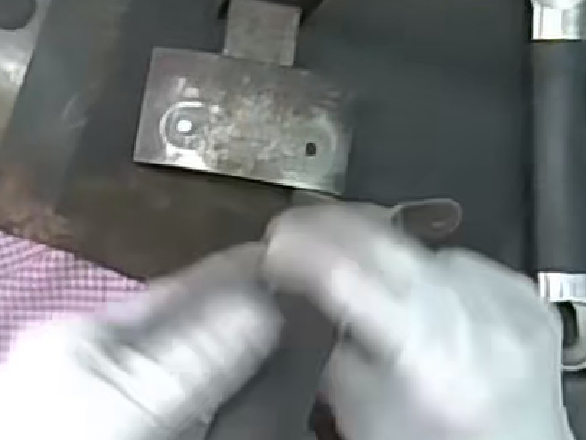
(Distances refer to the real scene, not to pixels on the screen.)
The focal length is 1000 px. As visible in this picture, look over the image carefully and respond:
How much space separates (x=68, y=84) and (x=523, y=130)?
21.9 cm

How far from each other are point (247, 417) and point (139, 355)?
0.037 metres

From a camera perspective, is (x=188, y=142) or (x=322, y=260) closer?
(x=322, y=260)

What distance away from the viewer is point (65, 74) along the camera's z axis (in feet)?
1.514

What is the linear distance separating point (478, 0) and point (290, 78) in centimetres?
12.3

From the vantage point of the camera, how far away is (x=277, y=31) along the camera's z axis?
41.7 centimetres

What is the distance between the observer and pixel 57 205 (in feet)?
1.523

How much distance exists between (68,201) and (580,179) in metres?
0.242

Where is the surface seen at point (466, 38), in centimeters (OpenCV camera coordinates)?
(8.6, -9.0, 49.1)

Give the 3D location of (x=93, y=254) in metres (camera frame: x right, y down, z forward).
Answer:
(-0.094, 0.016, 0.469)

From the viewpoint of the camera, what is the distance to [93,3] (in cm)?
46.3

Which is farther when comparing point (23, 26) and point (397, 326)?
point (23, 26)

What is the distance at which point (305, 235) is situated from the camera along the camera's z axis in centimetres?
34.5

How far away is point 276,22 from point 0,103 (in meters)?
0.142

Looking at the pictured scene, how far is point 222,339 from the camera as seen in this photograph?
295mm

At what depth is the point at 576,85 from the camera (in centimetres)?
48.0

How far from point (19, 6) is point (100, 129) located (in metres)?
0.069

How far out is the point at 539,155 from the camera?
48.2cm

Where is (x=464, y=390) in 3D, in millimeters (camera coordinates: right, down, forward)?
(53, 52, 316)

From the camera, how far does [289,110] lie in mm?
423

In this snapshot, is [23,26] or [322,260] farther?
[23,26]
